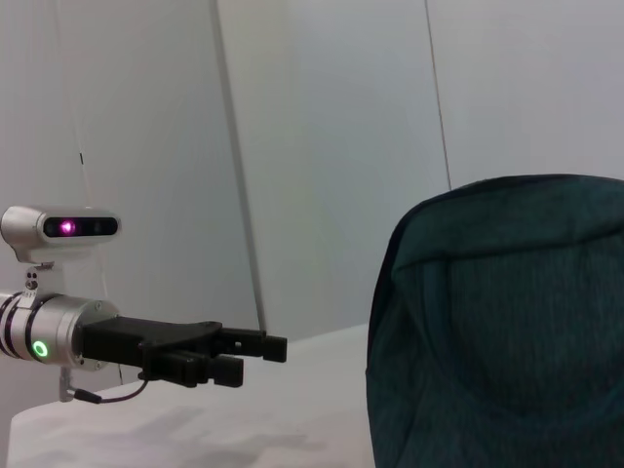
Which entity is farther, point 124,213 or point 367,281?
point 124,213

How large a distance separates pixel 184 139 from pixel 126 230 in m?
0.272

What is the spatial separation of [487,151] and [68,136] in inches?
42.16

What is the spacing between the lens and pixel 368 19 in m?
0.905

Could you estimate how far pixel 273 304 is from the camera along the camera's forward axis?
148.6cm

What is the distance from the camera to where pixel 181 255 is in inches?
59.79

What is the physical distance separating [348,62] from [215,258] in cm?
74.0

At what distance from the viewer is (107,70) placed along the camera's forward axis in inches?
57.17

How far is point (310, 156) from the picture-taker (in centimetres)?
114.8

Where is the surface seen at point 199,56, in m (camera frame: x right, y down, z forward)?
(-0.304, -0.460, 1.513)

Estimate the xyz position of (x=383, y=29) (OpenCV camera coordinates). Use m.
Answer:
(0.096, -0.306, 0.877)

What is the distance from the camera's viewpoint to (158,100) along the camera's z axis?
4.883ft

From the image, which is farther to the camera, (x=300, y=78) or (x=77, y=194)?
(x=77, y=194)

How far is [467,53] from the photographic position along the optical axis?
0.745 meters

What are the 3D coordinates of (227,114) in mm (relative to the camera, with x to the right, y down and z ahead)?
(-237, -317, 1538)

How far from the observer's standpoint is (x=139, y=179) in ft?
4.862

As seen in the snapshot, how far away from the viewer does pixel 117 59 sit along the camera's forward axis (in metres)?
1.457

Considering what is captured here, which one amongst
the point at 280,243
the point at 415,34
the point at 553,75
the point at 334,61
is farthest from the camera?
the point at 280,243

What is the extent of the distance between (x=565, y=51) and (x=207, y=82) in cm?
106.6

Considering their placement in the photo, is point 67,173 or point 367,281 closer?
point 367,281

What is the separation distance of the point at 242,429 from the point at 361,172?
54.7cm

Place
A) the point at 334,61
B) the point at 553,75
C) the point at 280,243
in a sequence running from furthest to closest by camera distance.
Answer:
the point at 280,243
the point at 334,61
the point at 553,75

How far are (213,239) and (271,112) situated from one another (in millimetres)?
415
